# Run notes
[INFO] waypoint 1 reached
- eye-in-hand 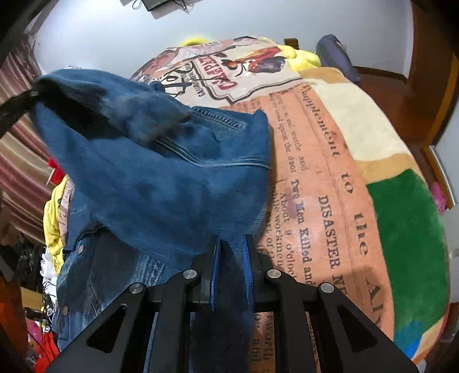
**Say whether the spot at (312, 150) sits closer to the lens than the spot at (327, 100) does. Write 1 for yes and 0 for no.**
1

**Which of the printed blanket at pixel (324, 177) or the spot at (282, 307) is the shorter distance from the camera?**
Of the two, the printed blanket at pixel (324, 177) and the spot at (282, 307), the one nearest the camera is the spot at (282, 307).

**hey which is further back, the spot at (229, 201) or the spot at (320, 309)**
As for the spot at (229, 201) and the spot at (320, 309), the farther away is the spot at (229, 201).

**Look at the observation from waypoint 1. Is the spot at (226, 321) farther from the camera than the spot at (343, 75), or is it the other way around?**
Between the spot at (226, 321) and the spot at (343, 75), the more distant from the lens is the spot at (343, 75).

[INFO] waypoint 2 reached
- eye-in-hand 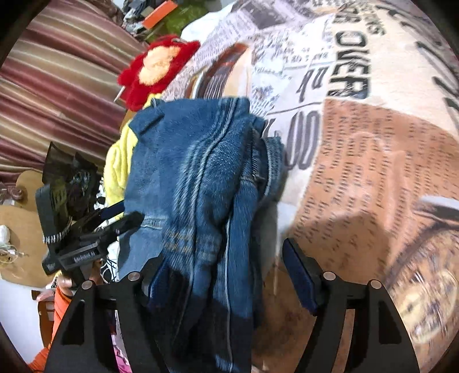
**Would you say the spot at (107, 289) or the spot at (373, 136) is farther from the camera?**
Of the pair the spot at (107, 289) and the spot at (373, 136), the one farther out is the spot at (373, 136).

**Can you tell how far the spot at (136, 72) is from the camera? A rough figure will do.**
The depth of the spot at (136, 72) is 39 cm.

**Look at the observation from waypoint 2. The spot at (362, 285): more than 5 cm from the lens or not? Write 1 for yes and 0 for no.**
1

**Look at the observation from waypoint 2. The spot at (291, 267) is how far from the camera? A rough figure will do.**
In camera coordinates, the spot at (291, 267) has a depth of 9 cm.

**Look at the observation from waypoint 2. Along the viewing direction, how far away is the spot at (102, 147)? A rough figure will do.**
The estimated depth of the spot at (102, 147) from the camera is 130 cm.

